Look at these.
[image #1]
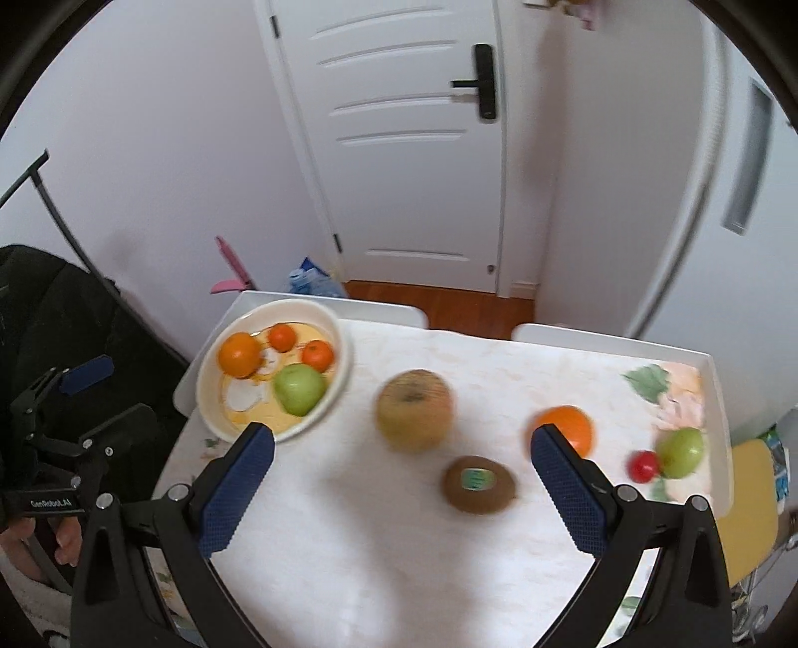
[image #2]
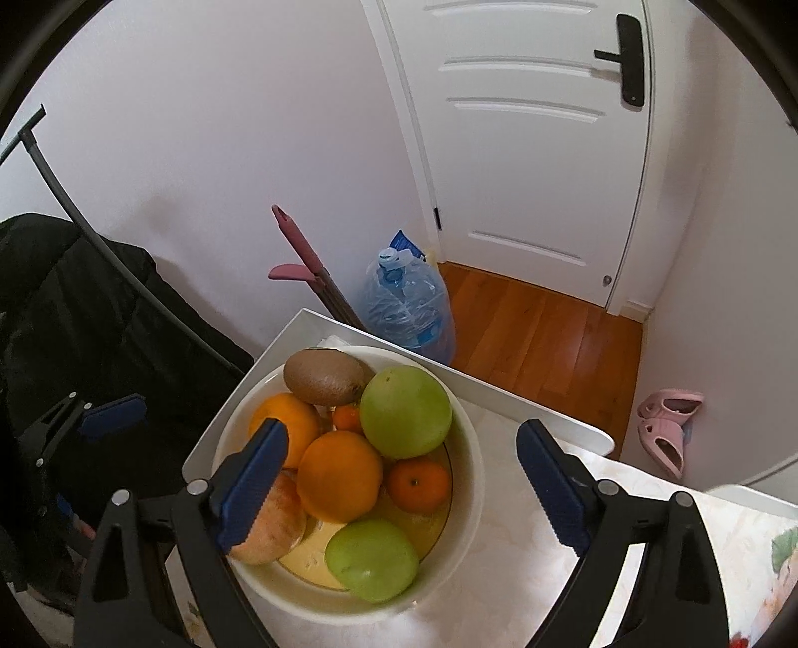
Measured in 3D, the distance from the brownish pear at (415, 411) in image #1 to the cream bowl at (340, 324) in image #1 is fifteen centimetres.
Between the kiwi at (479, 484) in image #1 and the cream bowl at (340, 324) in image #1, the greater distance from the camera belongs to the cream bowl.
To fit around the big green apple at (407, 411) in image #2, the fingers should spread five centimetres.
